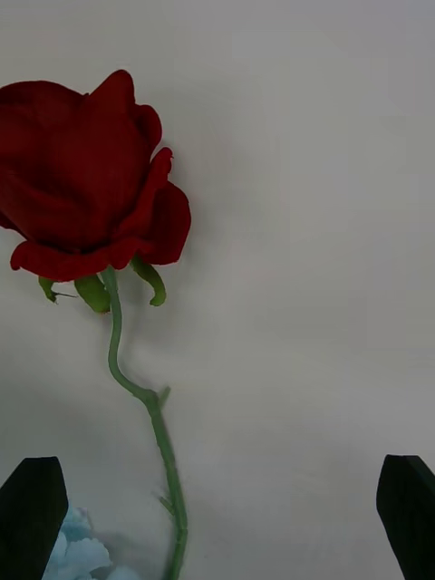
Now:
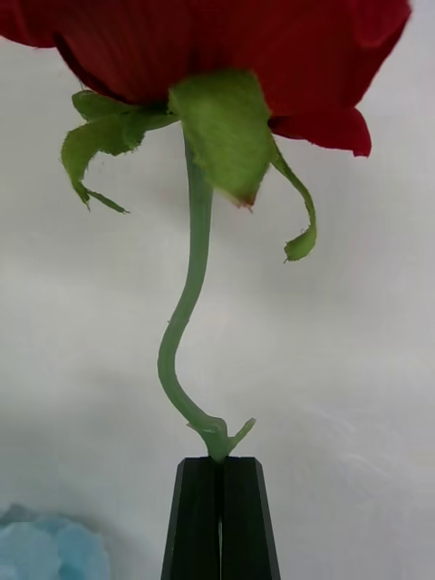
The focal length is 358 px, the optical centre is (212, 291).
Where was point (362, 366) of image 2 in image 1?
[327, 397]
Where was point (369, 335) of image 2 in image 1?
[336, 371]
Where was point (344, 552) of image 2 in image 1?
[287, 565]
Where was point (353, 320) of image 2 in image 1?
[325, 356]
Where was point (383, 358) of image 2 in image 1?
[345, 393]
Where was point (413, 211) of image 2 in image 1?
[386, 274]
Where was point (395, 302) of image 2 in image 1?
[361, 346]
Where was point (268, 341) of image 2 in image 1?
[251, 361]
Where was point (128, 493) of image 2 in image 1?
[104, 477]
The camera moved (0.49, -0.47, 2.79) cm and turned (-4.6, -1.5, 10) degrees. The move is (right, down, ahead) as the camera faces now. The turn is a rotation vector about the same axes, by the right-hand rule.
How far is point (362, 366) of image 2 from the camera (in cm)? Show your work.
Same point in image 1: (327, 397)
Lens distortion: small
Corrected for the turn = (327, 397) rotated by (4.6, 1.5, -10) degrees = (349, 345)
Shift in y = 345 - 366 = -21 px
Pixels from centre = 345 - 291 = 54 px
Depth = (focal length * move down - pixels from centre * move ahead) / shift = (358 * (-0.47) - 54 * 2.79) / (-21) = (-168.26 - 150.66) / (-21) = -318.92 / (-21) = 15.2 cm
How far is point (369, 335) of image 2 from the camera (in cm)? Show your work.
Same point in image 1: (336, 371)
Lens distortion: small
Corrected for the turn = (336, 371) rotated by (4.6, 1.5, -10) degrees = (355, 319)
Shift in y = 319 - 335 = -16 px
Pixels from centre = 319 - 291 = 28 px
Depth = (focal length * move down - pixels from centre * move ahead) / shift = (358 * (-0.47) - 28 * 2.79) / (-16) = (-168.26 - 78.12) / (-16) = -246.38 / (-16) = 15.4 cm
